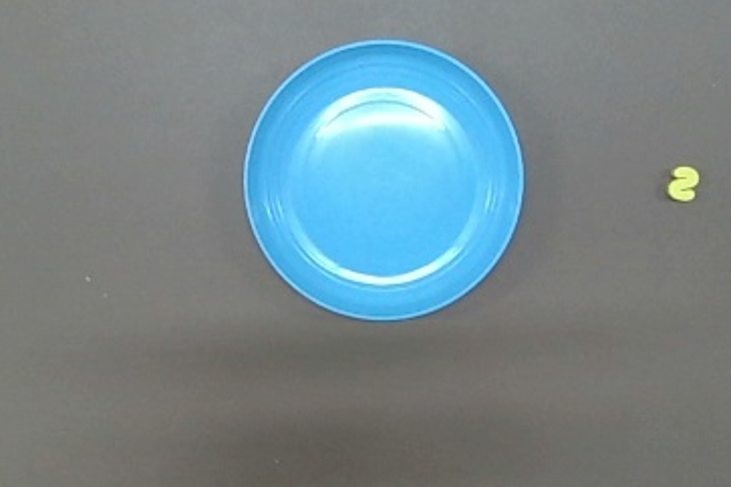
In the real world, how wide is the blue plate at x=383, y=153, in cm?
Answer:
About 19.7 cm
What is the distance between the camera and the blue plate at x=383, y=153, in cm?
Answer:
About 56.7 cm
